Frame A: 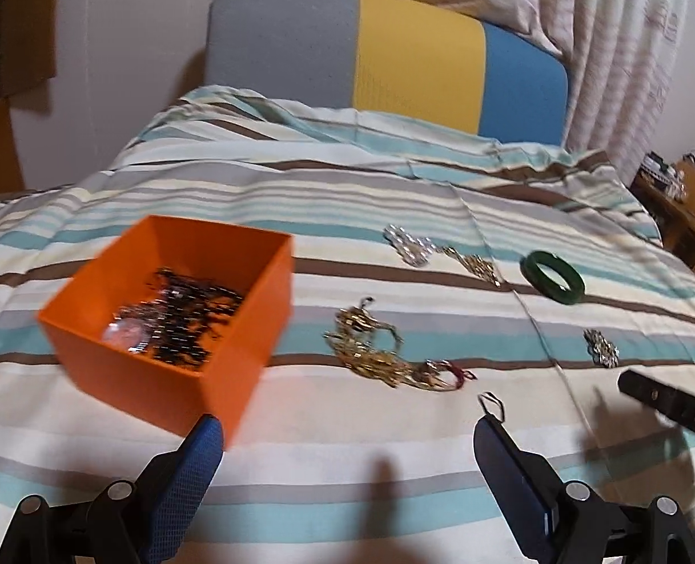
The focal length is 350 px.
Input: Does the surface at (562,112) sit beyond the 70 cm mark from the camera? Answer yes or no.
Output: Yes
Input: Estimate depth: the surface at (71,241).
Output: 24.4 cm
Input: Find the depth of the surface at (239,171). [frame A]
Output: 38.2 cm
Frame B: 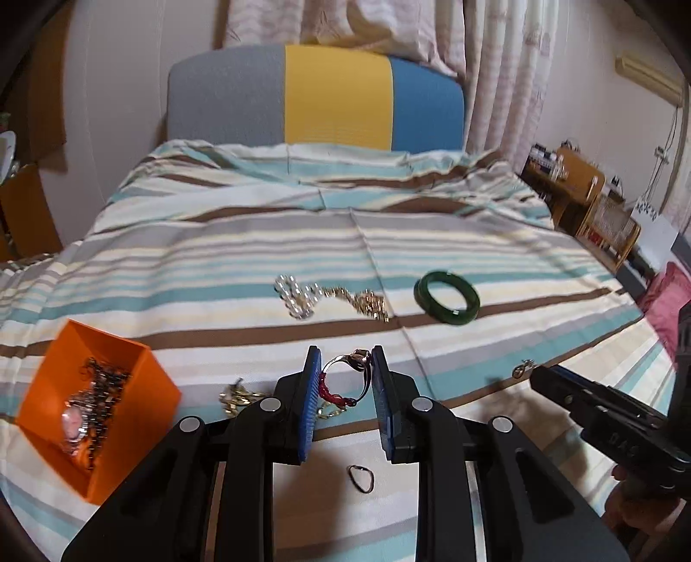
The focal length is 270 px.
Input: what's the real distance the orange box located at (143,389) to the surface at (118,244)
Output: 26.0 cm
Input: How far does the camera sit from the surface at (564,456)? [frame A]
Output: 15.9 cm
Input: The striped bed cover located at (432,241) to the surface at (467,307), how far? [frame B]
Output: 11.6 cm
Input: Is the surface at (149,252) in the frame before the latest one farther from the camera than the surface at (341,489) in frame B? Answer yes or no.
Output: Yes
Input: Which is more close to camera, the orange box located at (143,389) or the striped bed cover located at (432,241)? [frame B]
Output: The orange box
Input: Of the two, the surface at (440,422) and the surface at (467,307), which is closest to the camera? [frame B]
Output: The surface at (440,422)
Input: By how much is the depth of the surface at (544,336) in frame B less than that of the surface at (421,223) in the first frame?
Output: 9.2 cm
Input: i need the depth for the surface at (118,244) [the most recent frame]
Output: 25.2 cm
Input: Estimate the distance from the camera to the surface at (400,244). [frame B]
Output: 32.6 cm
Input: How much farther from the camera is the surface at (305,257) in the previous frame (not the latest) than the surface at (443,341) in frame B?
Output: 3.8 cm
